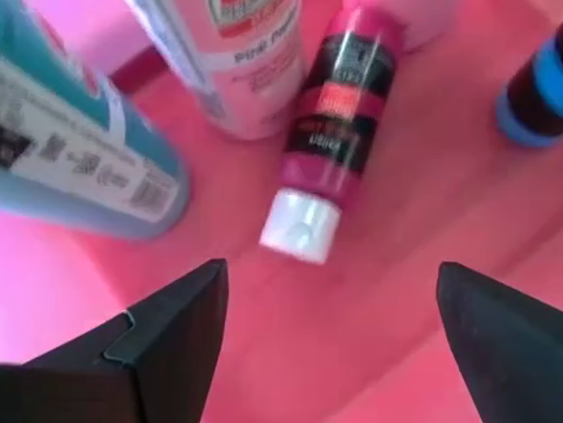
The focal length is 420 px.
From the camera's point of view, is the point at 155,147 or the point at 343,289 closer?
the point at 155,147

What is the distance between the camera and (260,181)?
0.188m

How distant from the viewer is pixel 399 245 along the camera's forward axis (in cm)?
17.7

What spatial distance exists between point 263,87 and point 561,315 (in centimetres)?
10.8

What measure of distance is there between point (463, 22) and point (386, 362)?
0.156 metres

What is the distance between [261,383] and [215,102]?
0.113 meters

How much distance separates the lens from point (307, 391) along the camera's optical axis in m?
0.171

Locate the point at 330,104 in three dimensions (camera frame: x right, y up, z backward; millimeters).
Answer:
(18, 39, -155)

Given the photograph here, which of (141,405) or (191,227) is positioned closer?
(141,405)

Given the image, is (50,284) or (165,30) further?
(50,284)

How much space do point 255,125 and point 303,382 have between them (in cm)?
10.6

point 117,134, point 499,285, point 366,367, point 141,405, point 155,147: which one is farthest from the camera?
point 366,367

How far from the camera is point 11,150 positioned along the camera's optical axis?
0.085 meters

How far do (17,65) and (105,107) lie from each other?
0.032m

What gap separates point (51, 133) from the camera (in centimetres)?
9.2

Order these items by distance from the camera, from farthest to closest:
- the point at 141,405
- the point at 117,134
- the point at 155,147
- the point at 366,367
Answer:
the point at 366,367 → the point at 155,147 → the point at 117,134 → the point at 141,405

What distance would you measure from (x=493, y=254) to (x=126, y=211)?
0.145 m

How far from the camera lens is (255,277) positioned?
0.594ft

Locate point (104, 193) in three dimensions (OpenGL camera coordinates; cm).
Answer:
(-5.1, 0.5, -12.2)

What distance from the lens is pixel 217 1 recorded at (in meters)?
0.096

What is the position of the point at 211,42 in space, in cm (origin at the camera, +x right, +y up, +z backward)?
(-1.8, 4.4, -11.0)

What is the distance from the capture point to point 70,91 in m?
0.094

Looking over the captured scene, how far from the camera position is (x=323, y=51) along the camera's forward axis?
0.536 feet
